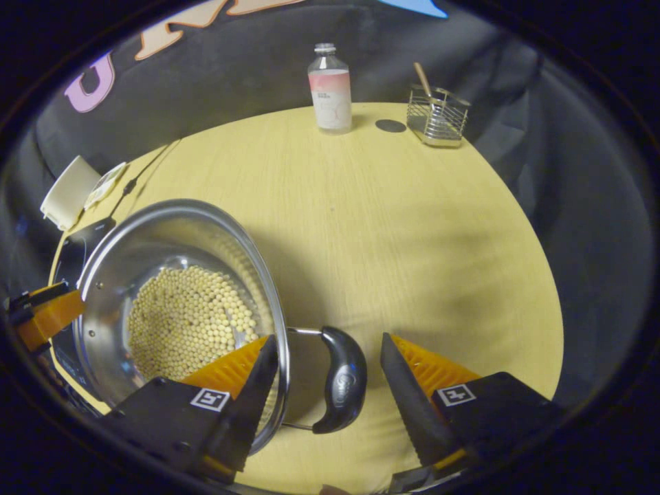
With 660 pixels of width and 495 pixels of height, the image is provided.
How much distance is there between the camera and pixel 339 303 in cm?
18.5

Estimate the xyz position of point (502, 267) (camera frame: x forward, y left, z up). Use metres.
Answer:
(0.183, -0.185, -0.023)

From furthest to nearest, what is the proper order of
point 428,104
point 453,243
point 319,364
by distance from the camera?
point 428,104 > point 453,243 > point 319,364

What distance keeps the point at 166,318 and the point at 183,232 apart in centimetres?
10.8

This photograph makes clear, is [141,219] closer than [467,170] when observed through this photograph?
Yes

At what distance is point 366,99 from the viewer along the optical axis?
40.3 cm

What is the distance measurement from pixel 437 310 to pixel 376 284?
0.063 meters

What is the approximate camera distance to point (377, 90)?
377mm

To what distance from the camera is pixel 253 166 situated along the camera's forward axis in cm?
29.9

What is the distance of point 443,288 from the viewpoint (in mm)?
182

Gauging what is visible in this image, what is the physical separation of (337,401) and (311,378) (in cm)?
6.2

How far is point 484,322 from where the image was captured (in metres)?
0.158

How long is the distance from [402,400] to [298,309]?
0.407 feet

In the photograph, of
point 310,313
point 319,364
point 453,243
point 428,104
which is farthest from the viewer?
point 428,104

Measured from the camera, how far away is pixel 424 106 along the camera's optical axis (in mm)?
261

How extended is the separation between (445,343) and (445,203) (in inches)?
6.93

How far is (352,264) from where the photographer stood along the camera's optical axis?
0.667 ft

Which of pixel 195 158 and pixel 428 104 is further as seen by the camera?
pixel 195 158

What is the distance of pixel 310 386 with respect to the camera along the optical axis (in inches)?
5.81

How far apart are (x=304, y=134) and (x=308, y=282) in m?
0.297

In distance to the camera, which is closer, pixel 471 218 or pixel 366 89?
pixel 471 218

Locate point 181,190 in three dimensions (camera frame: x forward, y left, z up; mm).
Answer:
(292, 244, 108)

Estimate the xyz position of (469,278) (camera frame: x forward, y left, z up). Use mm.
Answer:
(182, -137, -34)
